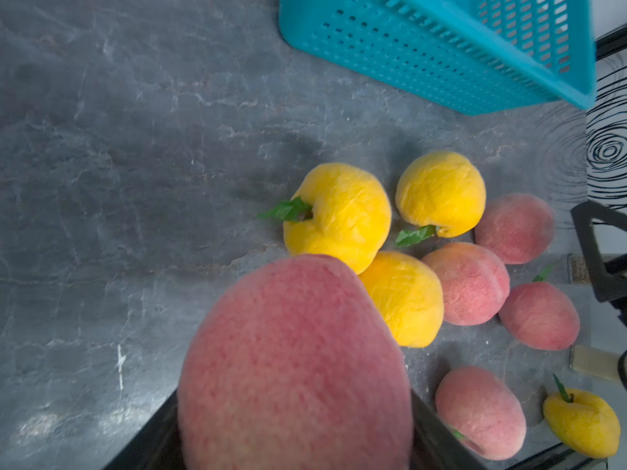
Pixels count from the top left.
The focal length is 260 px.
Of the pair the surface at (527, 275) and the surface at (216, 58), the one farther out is the surface at (527, 275).
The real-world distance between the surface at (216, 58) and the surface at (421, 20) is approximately 146 mm.
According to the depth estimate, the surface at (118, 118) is 158 mm from the camera.
